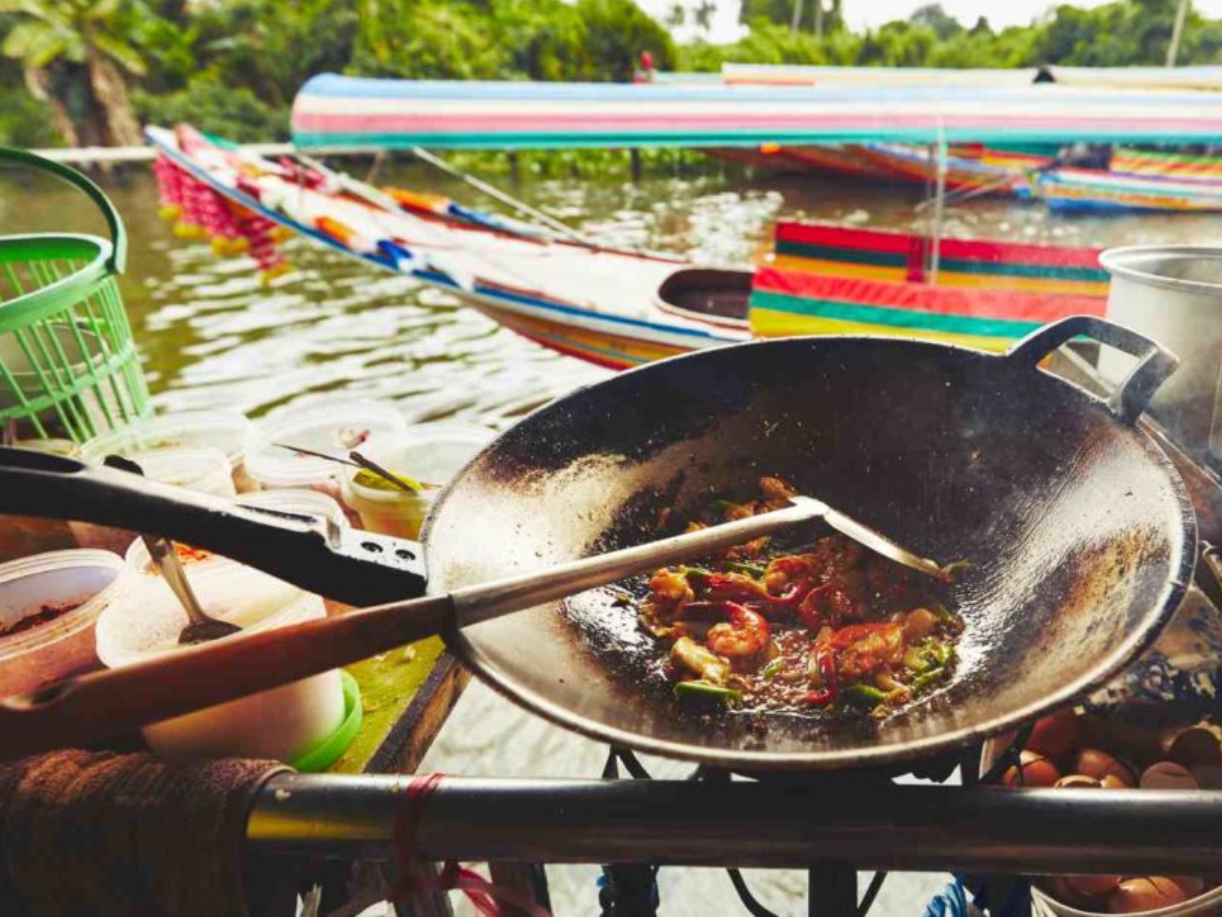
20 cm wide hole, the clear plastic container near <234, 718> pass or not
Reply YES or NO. YES
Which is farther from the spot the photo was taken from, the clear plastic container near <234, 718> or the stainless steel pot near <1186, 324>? the stainless steel pot
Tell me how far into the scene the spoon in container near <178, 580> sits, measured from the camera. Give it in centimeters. 47.3 cm
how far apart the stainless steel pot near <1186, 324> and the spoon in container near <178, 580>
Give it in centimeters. 66.9 cm
